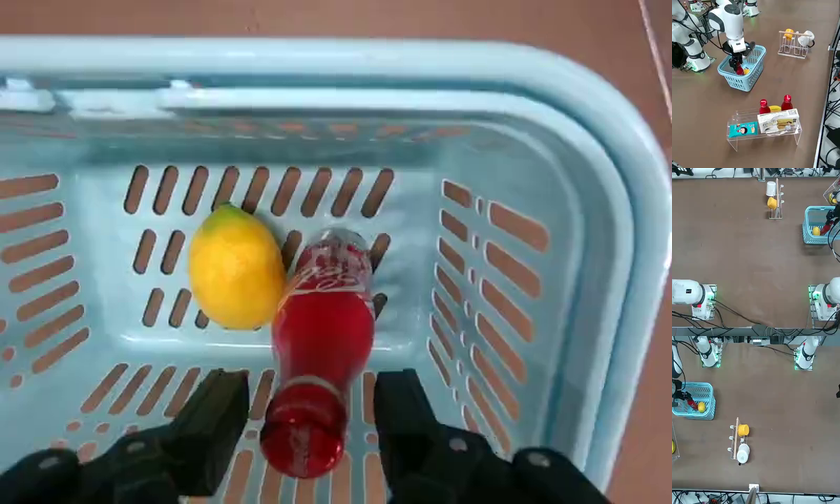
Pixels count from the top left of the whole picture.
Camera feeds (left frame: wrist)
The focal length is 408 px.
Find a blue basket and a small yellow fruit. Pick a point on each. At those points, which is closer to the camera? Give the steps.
Blue basket: at (314, 58), depth ≈ 10.1 cm
Small yellow fruit: at (237, 267), depth ≈ 25.2 cm
Comparison: 10.1 < 25.2
Closer: blue basket
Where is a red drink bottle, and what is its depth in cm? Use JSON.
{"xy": [318, 346], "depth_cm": 16.8}
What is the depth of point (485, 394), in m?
0.204
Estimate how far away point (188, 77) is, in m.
0.106
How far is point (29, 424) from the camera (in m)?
0.247
